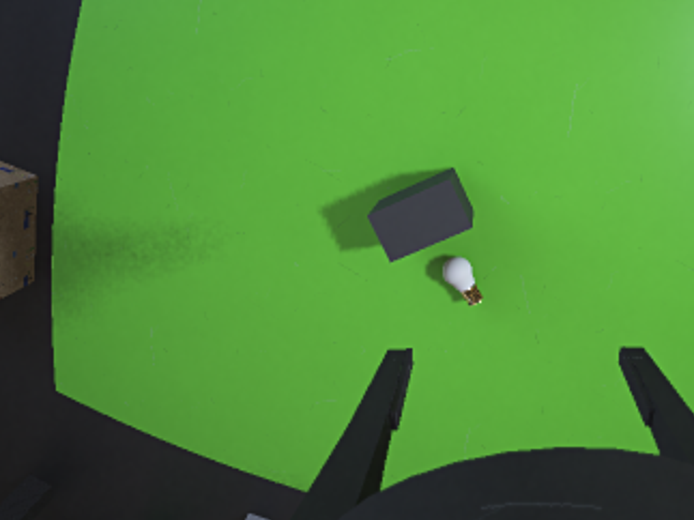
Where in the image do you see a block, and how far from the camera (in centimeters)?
(422,215), 39.7 centimeters

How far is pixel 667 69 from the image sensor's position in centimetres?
37.1

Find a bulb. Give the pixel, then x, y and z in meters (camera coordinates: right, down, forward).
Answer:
(463, 278), at (0.086, 0.014, 0.435)

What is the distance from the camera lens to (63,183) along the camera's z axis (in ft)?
1.709

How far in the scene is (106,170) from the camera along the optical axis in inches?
19.85

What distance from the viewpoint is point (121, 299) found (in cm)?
54.2

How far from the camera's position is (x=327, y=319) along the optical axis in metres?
0.496

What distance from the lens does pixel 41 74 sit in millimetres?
1506

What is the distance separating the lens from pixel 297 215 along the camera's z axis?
0.473 meters
